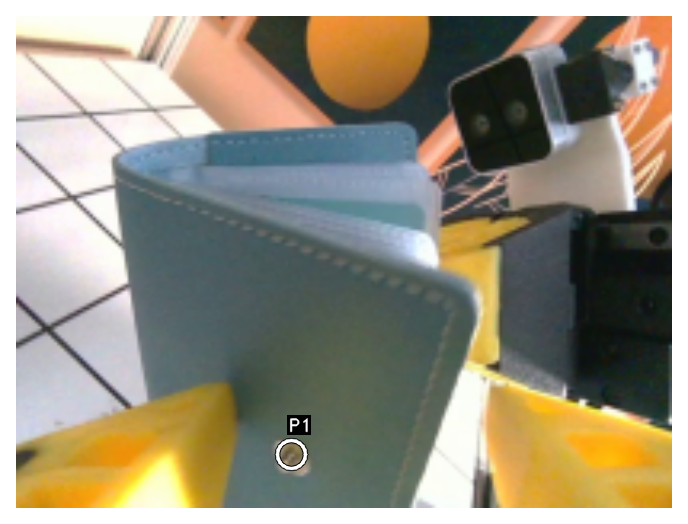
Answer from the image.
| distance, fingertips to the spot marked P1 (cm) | 1.7 |
